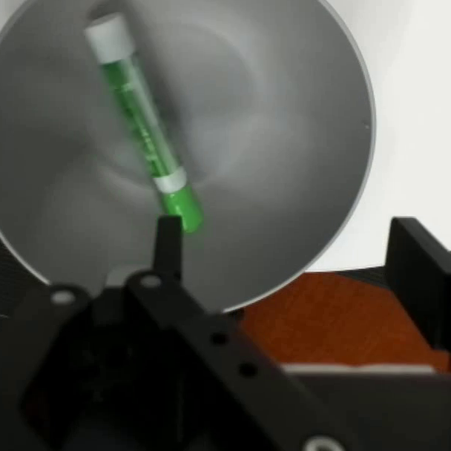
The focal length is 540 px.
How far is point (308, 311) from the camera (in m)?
1.214
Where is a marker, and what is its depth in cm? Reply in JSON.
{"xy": [142, 121], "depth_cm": 26.0}
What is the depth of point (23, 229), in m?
0.242
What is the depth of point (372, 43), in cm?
28.1
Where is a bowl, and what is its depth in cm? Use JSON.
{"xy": [298, 101], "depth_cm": 26.9}
